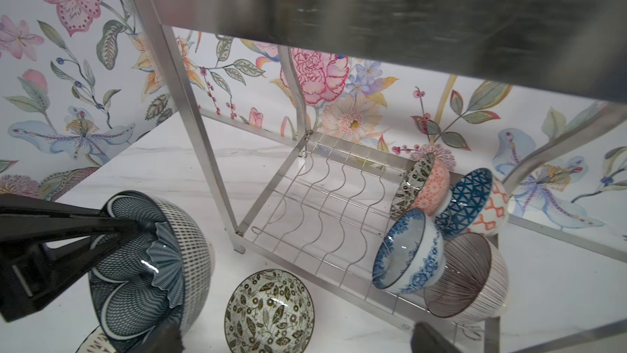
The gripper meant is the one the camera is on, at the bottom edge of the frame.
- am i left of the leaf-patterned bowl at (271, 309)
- No.
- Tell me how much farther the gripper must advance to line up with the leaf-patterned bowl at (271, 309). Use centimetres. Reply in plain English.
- The axial distance from the jaws to the leaf-patterned bowl at (271, 309) is 18.8 centimetres.
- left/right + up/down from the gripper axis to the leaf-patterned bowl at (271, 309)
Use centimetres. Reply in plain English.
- To line the gripper up with the leaf-patterned bowl at (271, 309) in its own frame, it should move 3.1 centimetres left and 21.1 centimetres down.
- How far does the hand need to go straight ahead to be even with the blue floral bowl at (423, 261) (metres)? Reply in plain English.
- In the pointing direction, the distance still to close between the jaws and the blue floral bowl at (423, 261) is 0.150 metres.
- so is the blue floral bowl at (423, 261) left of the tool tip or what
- No.
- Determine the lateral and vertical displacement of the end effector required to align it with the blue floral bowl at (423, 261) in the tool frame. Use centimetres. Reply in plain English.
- To line the gripper up with the blue floral bowl at (423, 261) in its own frame, it should move 15.3 centimetres right and 9.5 centimetres down.
